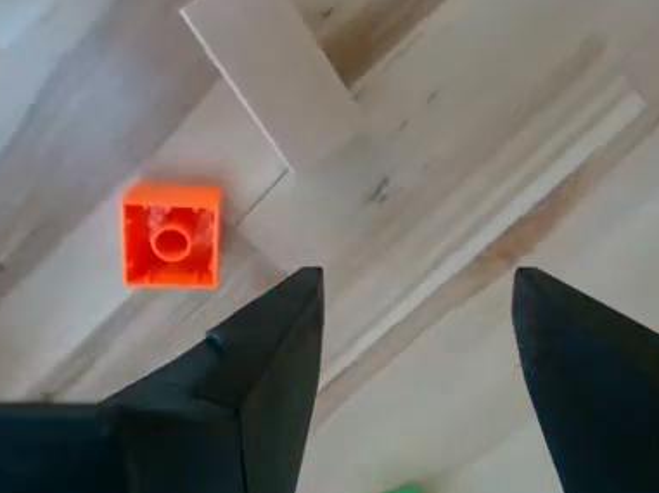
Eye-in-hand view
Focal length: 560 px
To center on the red block at column 173, row 236, the arm must translate left.
The fingertips would draw level with the red block at column 173, row 236 after a forward move of 9 cm.
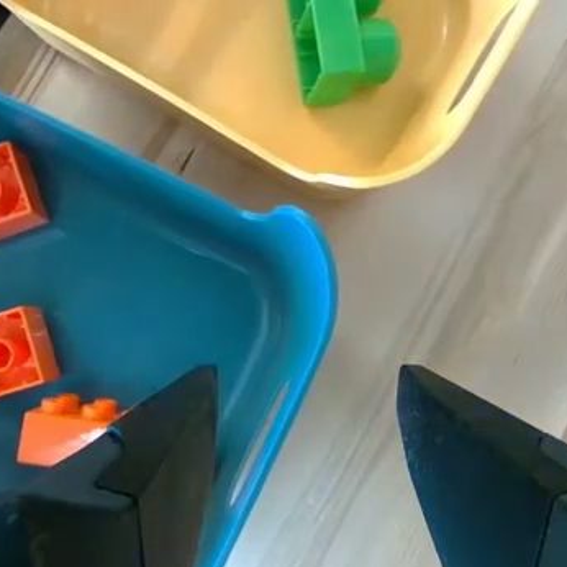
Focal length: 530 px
To center on the green block at column 338, row 48, the arm must translate right.
The fingertips would draw level with the green block at column 338, row 48 after a forward move of 14 cm.
